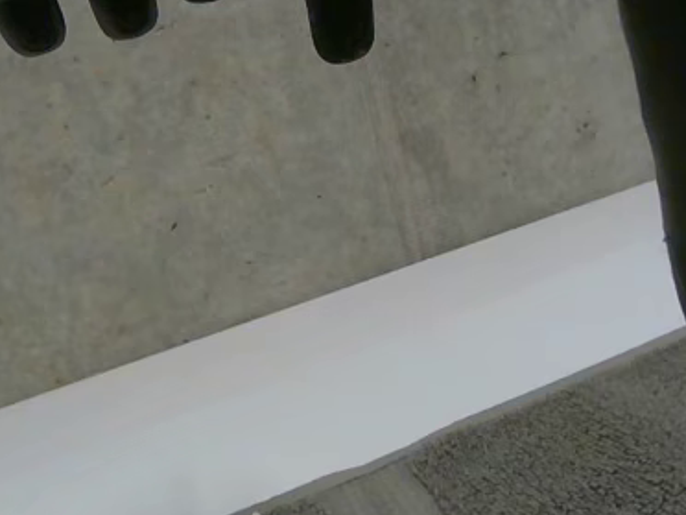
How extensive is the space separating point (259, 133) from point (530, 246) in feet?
0.85

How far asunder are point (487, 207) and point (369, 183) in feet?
0.41

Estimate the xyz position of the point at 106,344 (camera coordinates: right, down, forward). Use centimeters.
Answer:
(-19.9, 7.3, 60.9)

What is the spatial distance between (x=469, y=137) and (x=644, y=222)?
178 millimetres

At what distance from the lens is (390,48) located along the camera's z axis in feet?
2.15

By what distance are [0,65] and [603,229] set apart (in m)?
0.52

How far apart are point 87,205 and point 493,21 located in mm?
409

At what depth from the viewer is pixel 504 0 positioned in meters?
0.69

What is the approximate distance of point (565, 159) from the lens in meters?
0.73

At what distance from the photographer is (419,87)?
66.9 cm

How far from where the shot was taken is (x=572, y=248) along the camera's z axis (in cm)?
60.2

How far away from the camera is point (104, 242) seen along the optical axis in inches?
23.56

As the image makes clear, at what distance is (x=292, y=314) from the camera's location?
2.058ft

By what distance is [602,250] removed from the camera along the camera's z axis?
22.62 inches

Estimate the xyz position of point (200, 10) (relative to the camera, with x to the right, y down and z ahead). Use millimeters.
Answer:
(-119, -207, 597)

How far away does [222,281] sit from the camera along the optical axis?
63.4cm

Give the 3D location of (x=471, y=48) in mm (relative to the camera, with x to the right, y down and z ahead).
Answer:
(122, -198, 681)

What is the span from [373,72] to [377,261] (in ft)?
0.57
